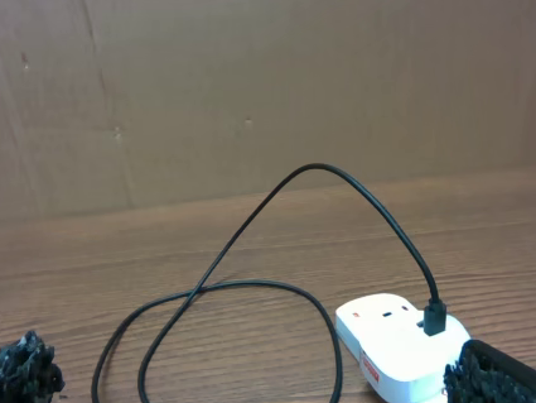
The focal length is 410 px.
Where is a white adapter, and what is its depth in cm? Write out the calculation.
Position in the image: (402, 355)
Endpoints: (376, 390), (465, 330)
Apparent span = sqrt((465 - 376)^2 + (390 - 330)^2) = 107 px
Real span ≈ 7.3 cm
Depth = focal length * real span / apparent span = 410 * 7.3 / 107 = 28.0 cm
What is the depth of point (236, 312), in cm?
40.6
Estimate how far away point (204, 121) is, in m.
0.603
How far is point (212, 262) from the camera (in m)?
0.493
